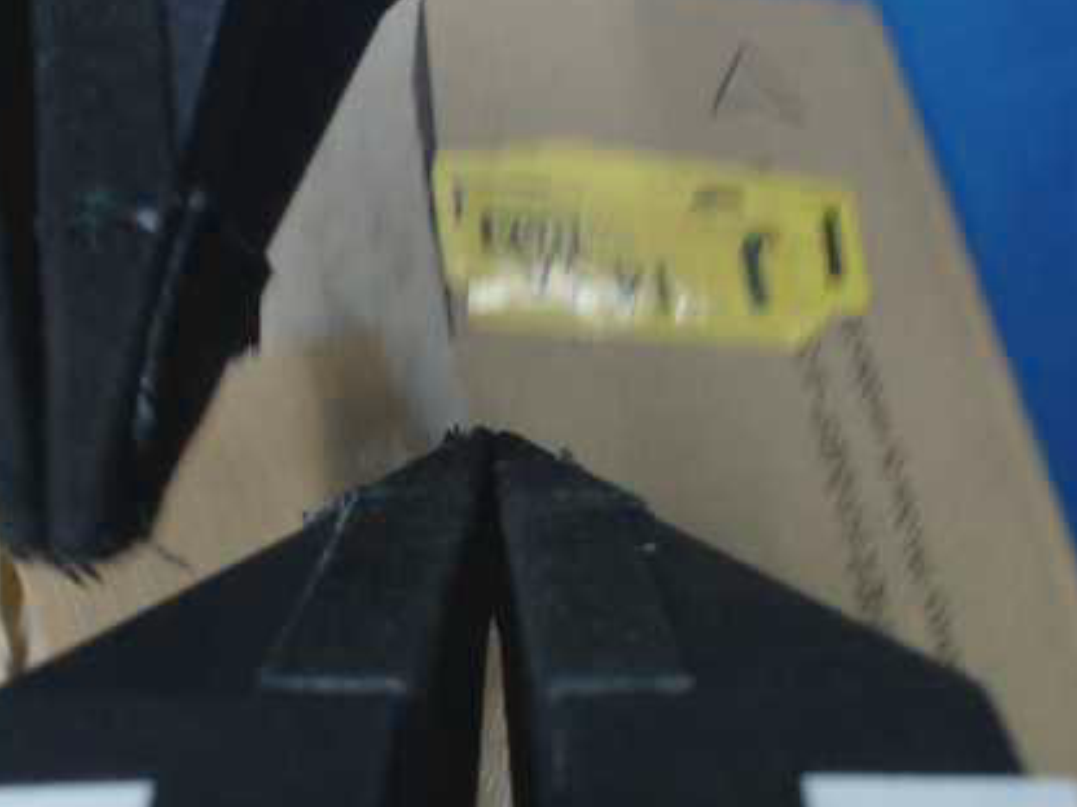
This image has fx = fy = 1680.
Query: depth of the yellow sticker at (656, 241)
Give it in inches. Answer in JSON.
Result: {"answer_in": 9.1}
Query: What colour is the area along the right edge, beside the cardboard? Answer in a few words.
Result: Plain blue
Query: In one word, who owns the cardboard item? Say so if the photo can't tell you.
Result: Unknown
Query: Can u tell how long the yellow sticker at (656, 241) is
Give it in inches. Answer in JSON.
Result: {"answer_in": 2.4}
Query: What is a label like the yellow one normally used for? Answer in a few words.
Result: Showing printed information
